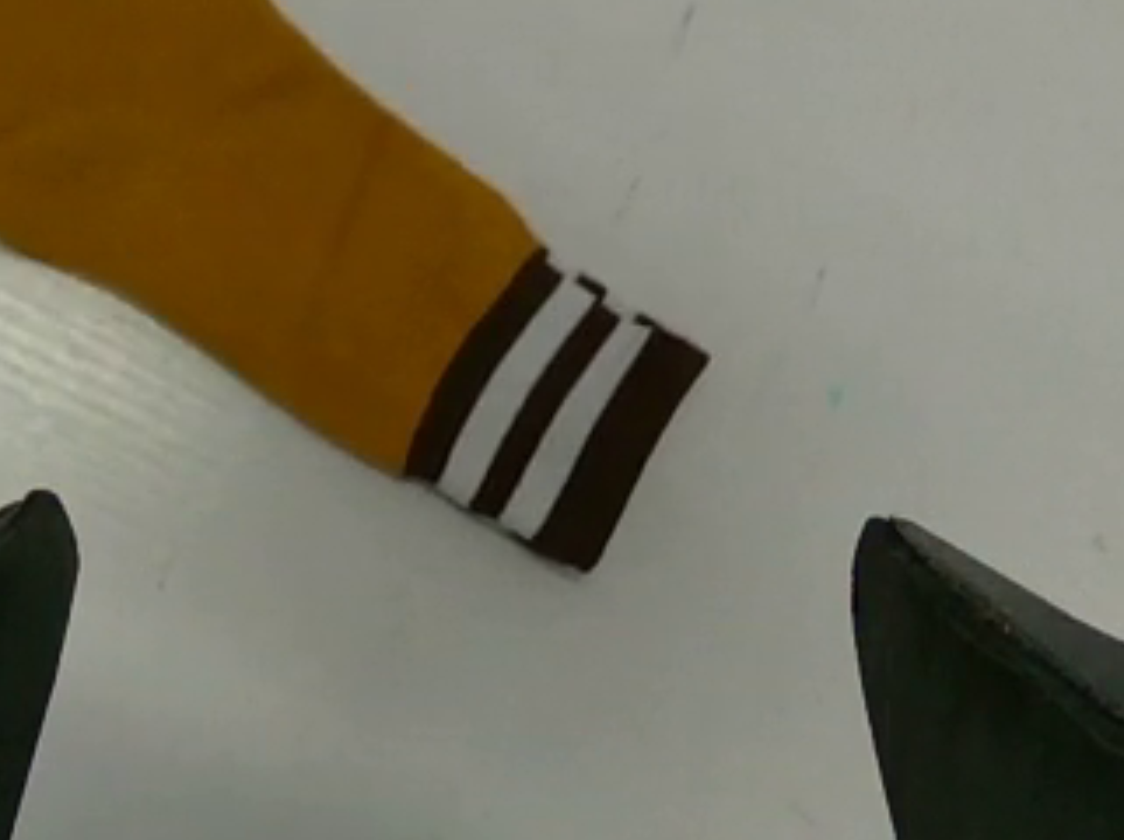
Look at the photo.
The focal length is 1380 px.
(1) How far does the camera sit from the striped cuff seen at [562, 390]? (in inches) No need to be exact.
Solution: 15 in.
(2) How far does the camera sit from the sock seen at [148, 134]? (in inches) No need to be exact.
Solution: 14 in.
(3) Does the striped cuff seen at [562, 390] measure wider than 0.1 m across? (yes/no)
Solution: No.
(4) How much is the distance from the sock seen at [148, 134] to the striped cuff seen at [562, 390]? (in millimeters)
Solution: 127 mm.
